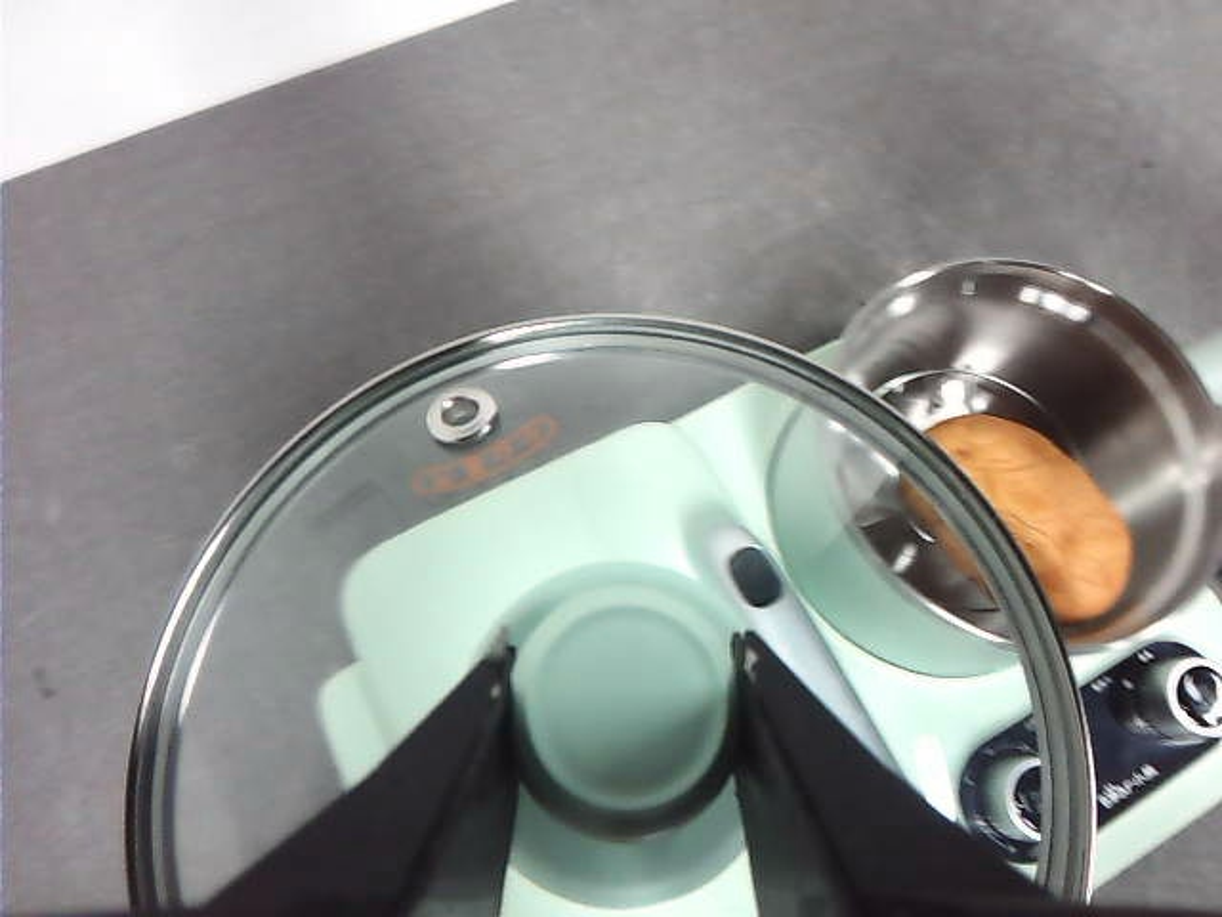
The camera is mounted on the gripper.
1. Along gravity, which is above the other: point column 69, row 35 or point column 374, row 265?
point column 69, row 35
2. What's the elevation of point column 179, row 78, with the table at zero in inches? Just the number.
1.0
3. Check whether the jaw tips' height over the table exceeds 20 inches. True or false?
False.
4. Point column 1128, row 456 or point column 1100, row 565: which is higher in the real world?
point column 1100, row 565
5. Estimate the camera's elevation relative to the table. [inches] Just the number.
17.0
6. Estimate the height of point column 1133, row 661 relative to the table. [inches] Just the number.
2.3
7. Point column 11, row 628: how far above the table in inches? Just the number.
0.0
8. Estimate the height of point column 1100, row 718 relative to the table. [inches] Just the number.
2.3
